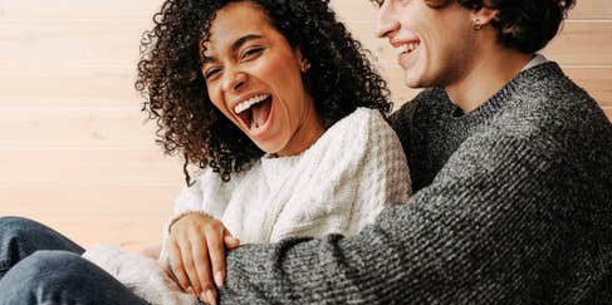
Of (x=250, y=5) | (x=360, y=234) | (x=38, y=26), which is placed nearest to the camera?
(x=360, y=234)

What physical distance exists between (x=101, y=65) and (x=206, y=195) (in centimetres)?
102

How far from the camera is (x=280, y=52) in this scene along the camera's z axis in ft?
5.28

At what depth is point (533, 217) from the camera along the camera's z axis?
1.11 m

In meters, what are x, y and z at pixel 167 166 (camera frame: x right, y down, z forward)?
(-0.40, 0.04, 2.63)

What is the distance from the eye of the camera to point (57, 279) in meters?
1.20

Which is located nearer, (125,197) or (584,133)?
(584,133)

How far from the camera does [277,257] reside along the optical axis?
3.87 feet

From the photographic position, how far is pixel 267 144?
161cm

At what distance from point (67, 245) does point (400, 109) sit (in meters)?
0.68

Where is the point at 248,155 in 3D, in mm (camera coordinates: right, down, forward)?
(-115, 5, 1781)

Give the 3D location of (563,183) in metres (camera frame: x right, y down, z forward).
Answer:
(0.32, 0.04, 1.13)

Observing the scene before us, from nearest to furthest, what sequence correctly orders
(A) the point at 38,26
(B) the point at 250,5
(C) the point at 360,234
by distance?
(C) the point at 360,234, (B) the point at 250,5, (A) the point at 38,26

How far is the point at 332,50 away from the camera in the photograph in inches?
66.3

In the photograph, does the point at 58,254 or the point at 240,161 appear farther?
the point at 240,161

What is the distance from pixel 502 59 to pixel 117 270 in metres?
0.71

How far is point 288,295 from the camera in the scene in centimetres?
113

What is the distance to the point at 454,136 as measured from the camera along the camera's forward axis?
4.90ft

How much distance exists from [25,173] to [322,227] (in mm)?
1488

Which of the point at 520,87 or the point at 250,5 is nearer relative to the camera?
the point at 520,87

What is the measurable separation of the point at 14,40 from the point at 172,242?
141 cm

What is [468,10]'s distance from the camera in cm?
145

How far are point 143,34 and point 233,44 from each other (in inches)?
31.4
